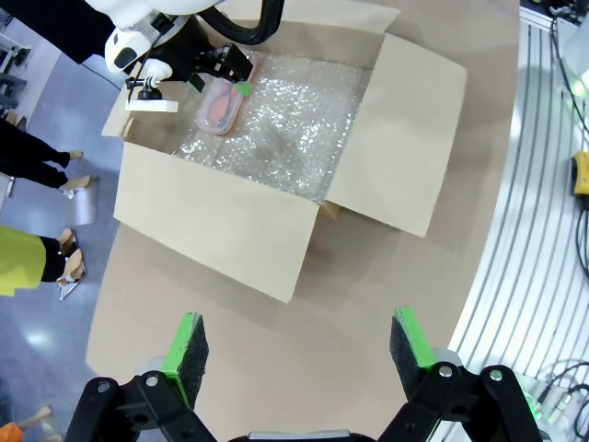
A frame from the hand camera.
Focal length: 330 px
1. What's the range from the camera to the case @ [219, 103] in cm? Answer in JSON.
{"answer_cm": 52.3}
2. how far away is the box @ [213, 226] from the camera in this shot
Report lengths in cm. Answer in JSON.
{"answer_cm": 43.7}
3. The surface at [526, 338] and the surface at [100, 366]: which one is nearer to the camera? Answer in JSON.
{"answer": "surface at [526, 338]"}
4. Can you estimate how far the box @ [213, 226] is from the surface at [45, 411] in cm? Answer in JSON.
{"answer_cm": 256.2}
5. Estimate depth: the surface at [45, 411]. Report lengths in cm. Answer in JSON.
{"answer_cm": 170.2}
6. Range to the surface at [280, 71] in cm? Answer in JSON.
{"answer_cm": 52.3}
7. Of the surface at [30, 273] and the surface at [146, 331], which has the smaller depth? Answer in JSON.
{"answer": "surface at [146, 331]"}
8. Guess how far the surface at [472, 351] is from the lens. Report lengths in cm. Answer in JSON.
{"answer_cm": 50.1}
